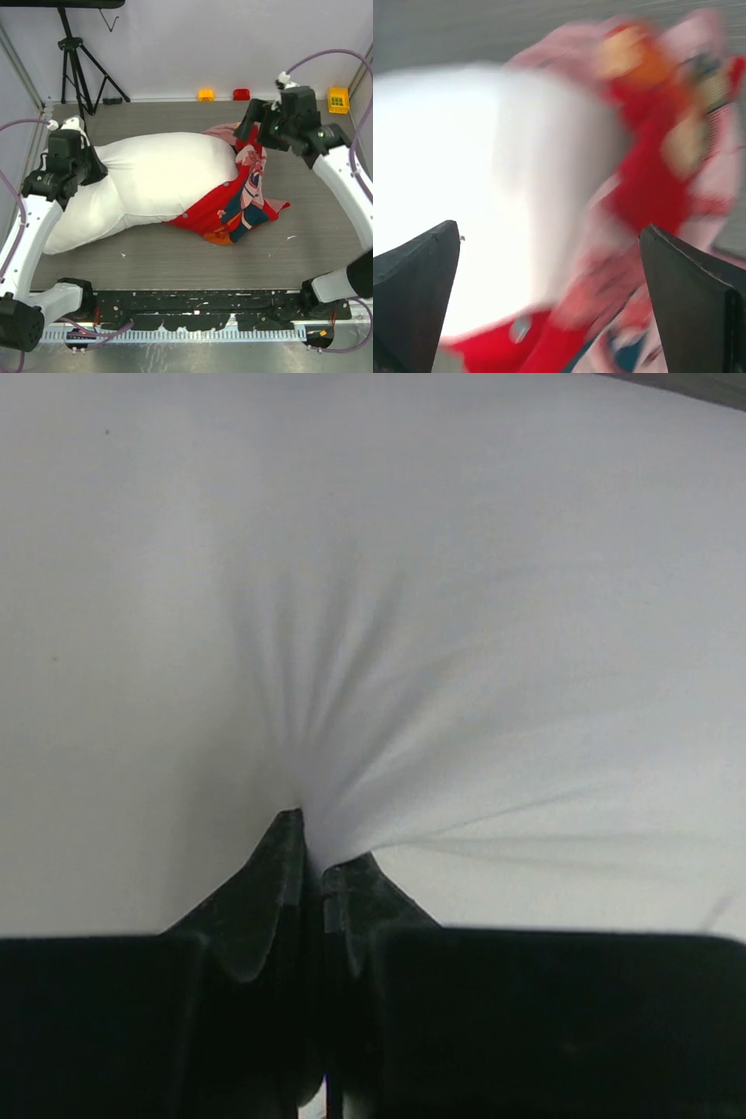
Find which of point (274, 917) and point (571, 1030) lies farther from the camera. point (274, 917)
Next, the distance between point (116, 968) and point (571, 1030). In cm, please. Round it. ~2 centimeters
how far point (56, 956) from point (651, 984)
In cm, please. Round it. ~3 centimeters
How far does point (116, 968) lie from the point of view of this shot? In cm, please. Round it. ~3 centimeters
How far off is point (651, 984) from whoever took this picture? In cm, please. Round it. ~3 centimeters
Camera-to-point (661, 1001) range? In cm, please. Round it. ~3 centimeters
